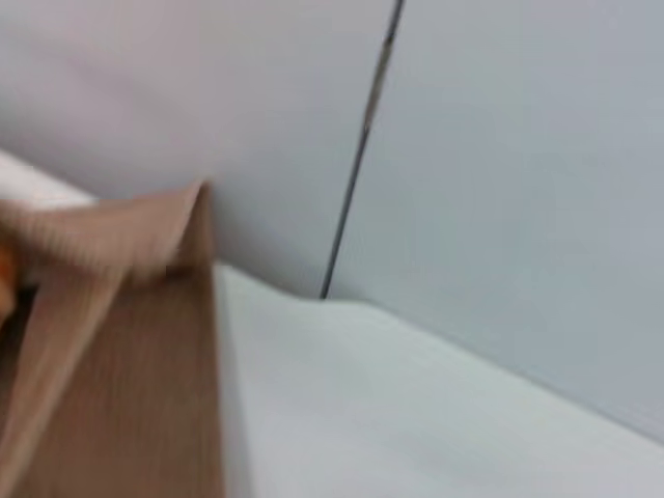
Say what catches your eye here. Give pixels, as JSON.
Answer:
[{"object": "bag", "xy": [156, 384]}]

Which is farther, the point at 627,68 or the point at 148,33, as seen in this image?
the point at 148,33

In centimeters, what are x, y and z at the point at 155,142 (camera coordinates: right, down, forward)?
(-12.0, -7.1, 41.3)

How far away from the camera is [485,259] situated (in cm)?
34.7

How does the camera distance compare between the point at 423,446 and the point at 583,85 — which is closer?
the point at 583,85

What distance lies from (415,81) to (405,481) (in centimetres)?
19.9

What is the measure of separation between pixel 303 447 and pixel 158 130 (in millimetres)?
219

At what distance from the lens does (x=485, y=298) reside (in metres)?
0.363

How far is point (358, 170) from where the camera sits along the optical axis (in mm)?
348

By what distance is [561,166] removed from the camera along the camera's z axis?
0.295 meters

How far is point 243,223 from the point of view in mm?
419

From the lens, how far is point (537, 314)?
1.160 feet

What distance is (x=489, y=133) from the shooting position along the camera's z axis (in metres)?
0.301

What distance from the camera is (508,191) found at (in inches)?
12.40

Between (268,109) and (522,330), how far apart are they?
0.192 meters

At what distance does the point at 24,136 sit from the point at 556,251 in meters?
0.388

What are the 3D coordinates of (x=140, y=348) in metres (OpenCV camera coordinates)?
(-0.108, 0.053, 0.344)
